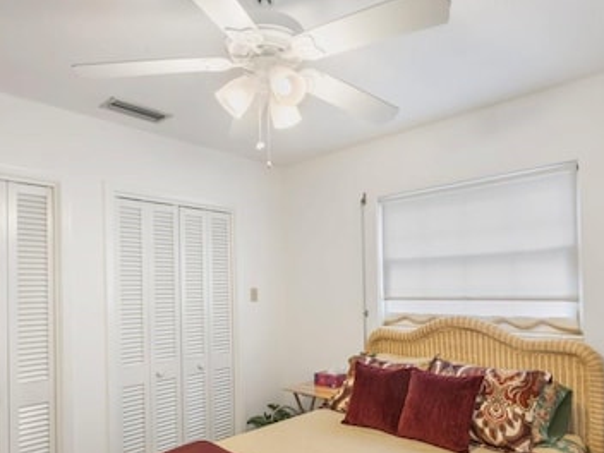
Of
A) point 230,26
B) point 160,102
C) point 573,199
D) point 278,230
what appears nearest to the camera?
point 230,26

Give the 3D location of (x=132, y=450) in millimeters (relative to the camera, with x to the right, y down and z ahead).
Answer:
(-1153, 1564, 2919)

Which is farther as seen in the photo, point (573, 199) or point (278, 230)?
point (278, 230)

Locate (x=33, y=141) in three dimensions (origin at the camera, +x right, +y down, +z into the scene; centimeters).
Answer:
(-156, -47, 280)

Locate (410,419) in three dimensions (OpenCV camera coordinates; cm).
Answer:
(58, 102, 210)

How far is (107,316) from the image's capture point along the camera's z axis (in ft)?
9.57

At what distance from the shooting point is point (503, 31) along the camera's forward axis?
1.95 metres

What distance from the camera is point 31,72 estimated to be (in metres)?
2.48

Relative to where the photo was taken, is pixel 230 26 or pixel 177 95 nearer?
pixel 230 26

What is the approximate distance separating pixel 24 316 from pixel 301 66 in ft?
7.13

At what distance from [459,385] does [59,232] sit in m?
2.52

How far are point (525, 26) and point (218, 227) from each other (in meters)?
2.55

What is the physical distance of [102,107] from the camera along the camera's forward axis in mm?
2890

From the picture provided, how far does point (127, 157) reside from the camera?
317 cm

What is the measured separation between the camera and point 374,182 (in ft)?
10.9

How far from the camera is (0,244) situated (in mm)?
2637

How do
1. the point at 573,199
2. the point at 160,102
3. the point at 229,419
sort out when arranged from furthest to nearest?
the point at 229,419
the point at 160,102
the point at 573,199

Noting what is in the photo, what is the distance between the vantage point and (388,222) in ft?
10.7

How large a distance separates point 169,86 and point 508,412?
252 cm

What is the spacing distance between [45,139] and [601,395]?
11.4 ft

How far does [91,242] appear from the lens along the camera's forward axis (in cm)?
294

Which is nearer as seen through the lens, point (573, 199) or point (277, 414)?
point (573, 199)

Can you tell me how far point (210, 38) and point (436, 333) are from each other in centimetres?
214
